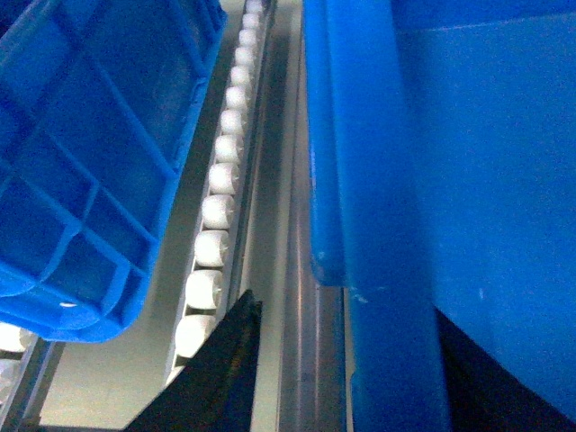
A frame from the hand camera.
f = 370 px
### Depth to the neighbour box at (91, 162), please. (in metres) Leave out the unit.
0.211

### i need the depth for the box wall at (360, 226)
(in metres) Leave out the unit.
0.065

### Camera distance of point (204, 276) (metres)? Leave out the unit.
0.276

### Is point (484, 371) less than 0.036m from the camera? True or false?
False.

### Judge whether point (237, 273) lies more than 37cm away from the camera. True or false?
False.

